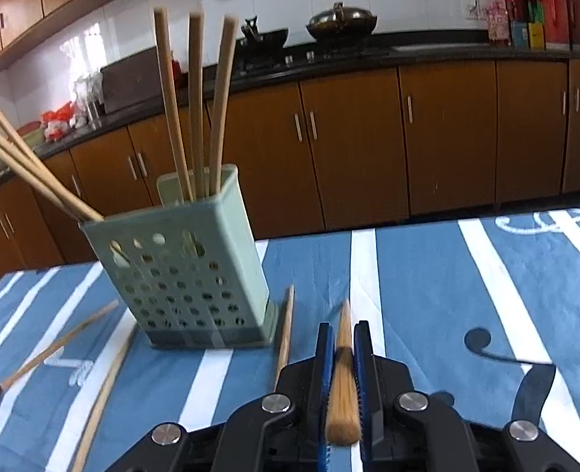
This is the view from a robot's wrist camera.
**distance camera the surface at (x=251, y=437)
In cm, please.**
6.7 cm.

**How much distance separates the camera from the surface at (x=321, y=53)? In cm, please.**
139.3 cm.

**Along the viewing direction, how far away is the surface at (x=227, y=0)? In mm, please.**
1556 mm.

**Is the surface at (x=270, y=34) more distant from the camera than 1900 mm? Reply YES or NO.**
NO.

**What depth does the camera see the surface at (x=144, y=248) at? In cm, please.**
25.3 cm.

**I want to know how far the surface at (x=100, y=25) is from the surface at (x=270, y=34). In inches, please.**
47.0 in.

